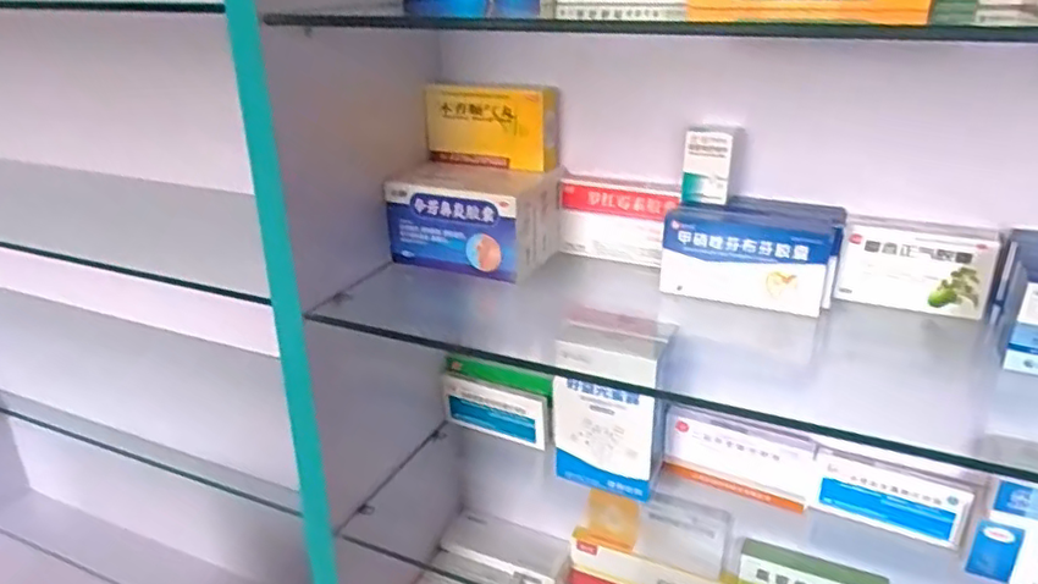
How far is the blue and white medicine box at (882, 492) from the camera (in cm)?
67.9
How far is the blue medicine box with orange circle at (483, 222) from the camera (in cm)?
69.4
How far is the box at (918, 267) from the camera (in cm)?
58.3
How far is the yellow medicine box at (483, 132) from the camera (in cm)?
70.2
